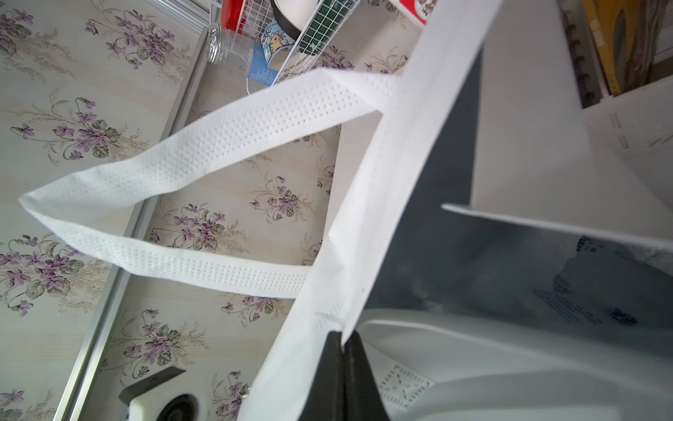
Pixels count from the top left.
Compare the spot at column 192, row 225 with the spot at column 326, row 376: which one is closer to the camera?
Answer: spot at column 326, row 376
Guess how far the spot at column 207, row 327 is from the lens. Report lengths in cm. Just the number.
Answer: 50.8
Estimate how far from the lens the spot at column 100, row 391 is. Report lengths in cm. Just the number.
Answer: 40.9
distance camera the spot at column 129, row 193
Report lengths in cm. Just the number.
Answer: 11.2
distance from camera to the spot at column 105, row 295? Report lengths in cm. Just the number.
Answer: 40.1
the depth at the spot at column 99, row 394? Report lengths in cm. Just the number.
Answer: 40.8
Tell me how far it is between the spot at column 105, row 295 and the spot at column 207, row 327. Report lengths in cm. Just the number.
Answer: 18.5
